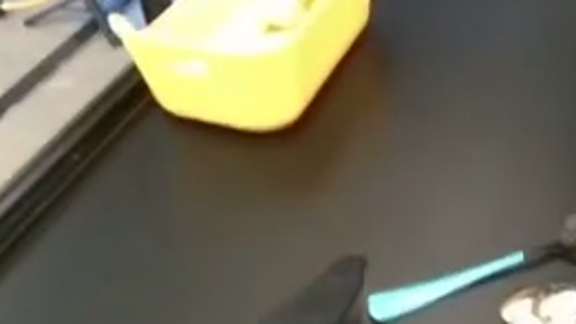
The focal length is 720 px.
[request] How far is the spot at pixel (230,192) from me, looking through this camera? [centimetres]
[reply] About 49.0 centimetres from the camera.
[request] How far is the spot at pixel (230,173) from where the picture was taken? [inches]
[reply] 19.9 inches, roughly.
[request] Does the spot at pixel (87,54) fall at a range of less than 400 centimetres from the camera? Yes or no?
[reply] Yes.
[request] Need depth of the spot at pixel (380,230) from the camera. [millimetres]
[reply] The depth is 443 millimetres.
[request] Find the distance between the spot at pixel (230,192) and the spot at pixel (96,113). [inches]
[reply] That's roughly 5.3 inches.
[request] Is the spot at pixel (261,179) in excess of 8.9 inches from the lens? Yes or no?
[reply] Yes.
